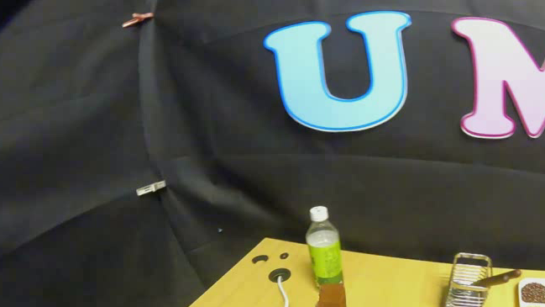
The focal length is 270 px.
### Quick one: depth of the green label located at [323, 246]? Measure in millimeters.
It's 453 millimeters away.

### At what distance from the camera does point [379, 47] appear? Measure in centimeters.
Around 51.3 centimeters.

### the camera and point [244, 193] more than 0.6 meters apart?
yes

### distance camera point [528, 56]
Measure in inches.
Close to 13.4 inches.

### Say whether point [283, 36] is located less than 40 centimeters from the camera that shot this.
no

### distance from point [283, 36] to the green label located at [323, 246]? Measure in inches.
They're about 21.5 inches apart.

